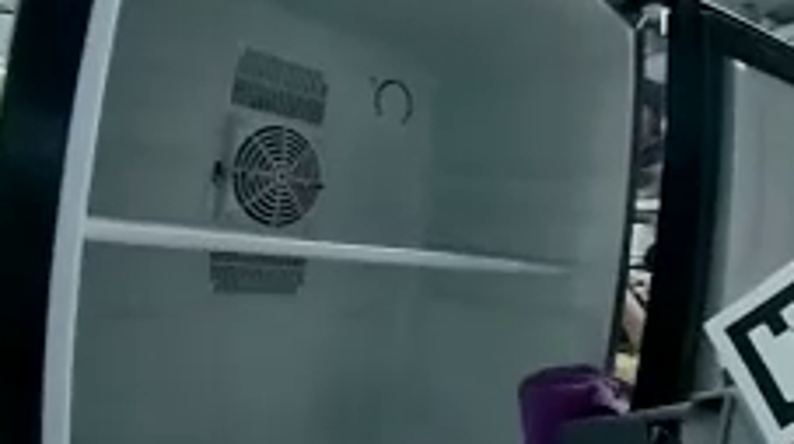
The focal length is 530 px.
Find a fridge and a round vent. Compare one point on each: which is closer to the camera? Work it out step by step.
Fridge: at (337, 141), depth ≈ 46.2 cm
Round vent: at (274, 166), depth ≈ 41.6 cm
Compare the depths: 41.6 < 46.2
Closer: round vent
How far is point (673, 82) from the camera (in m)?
0.35
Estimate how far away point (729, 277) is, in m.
0.34
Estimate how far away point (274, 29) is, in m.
0.42
